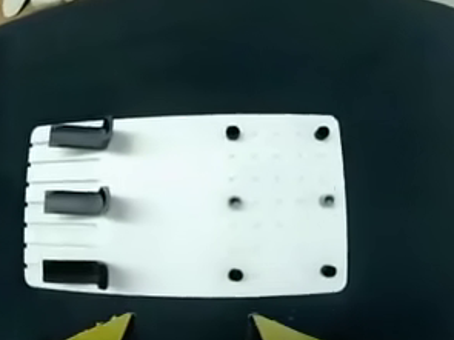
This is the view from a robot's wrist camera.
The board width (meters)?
0.158
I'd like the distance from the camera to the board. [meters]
0.274
